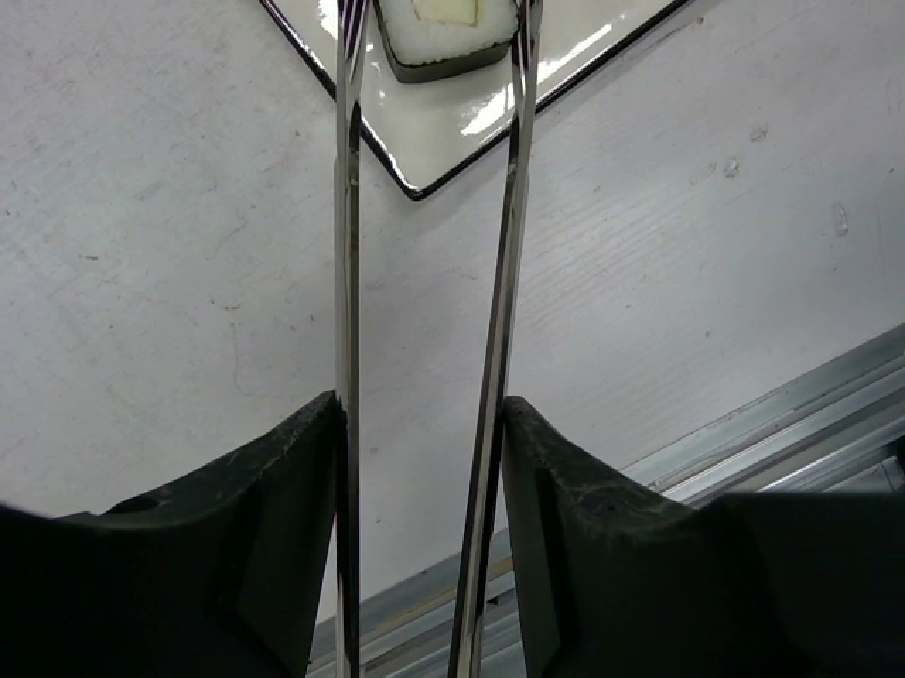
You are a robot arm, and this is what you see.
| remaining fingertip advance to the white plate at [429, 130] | 111 mm |
